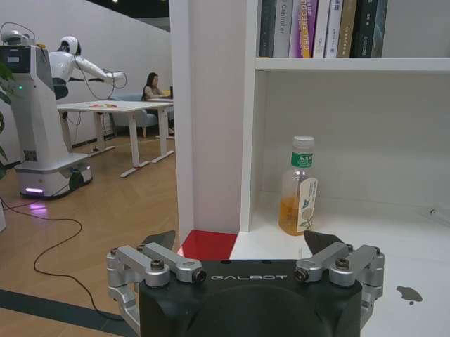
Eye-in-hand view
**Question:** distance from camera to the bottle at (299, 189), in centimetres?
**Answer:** 53.7 centimetres

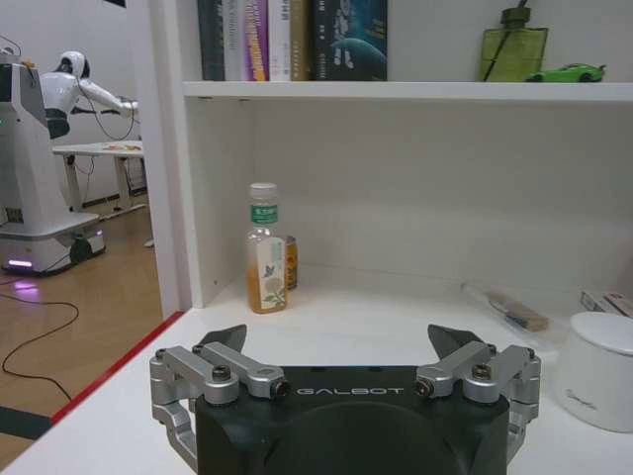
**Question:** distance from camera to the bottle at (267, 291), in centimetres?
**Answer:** 60.5 centimetres

